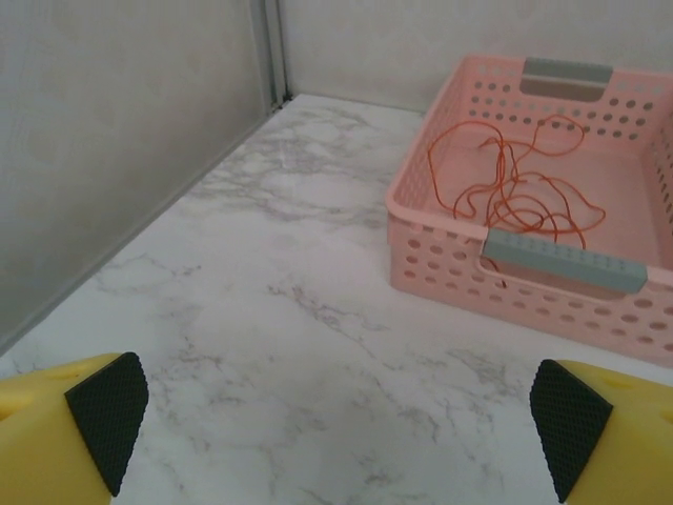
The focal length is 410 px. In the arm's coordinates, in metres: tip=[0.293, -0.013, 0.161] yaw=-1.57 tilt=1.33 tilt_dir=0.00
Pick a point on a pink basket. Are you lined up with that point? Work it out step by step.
Pink basket: at (604, 297)
Where the gripper would land if it went straight down: below the picture
Offset right in the picture ≈ 0.151 m
Offset up in the picture ≈ 0.108 m
Picture right, in the arm's axes = (cos(yaw), sin(yaw)) = (cos(-1.57), sin(-1.57)) = (0.001, -1.000)
Picture up, in the arm's axes = (-sin(yaw), cos(yaw)) = (1.000, 0.001)
Move = offset right · picture right + offset up · picture up = 0.151 · (0.001, -1.000) + 0.108 · (1.000, 0.001) = (0.108, -0.151) m
Goal = tip + move = (0.293, -0.013) + (0.108, -0.151) = (0.401, -0.164) m
Length of the move = √(0.108² + (-0.151)²) = 0.186 m
Lined up (within 0.02 m)? 0.186 ≥ 0.02, so no
